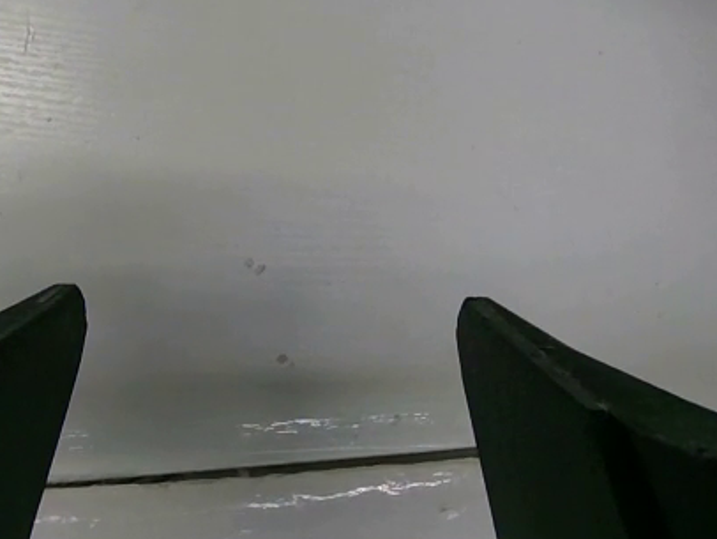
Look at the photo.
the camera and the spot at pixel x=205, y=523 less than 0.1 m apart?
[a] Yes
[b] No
b
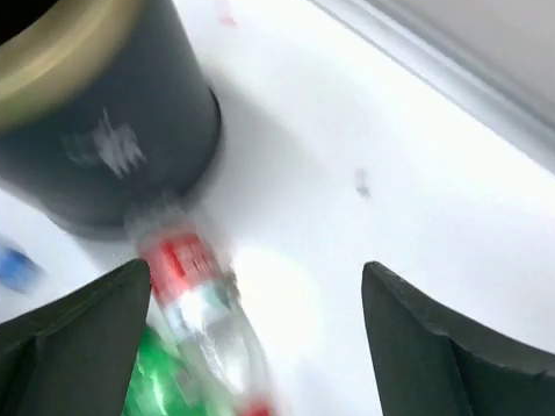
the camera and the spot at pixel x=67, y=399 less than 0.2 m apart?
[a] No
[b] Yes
b
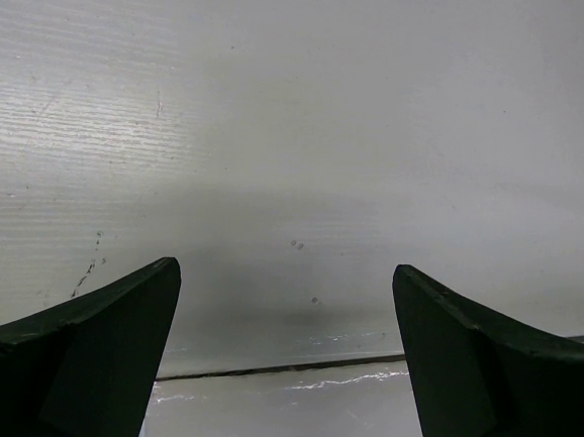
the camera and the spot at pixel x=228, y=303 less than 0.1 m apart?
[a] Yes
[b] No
b
